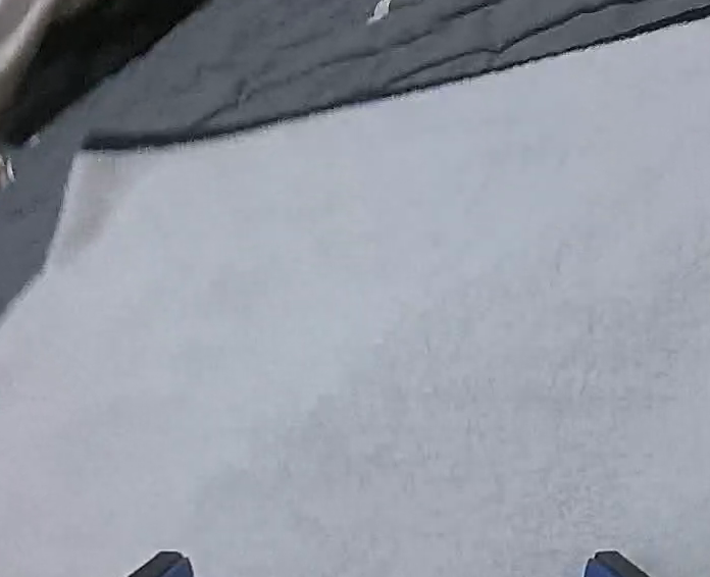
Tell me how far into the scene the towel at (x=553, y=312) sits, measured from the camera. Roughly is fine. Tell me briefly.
Depth: 210 mm.
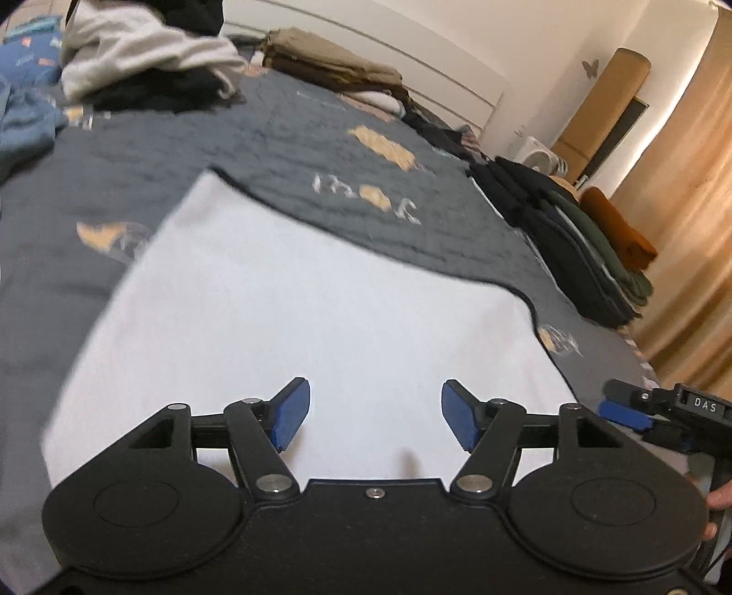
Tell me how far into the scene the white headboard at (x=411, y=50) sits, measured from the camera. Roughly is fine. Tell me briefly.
Depth: 1396 mm.
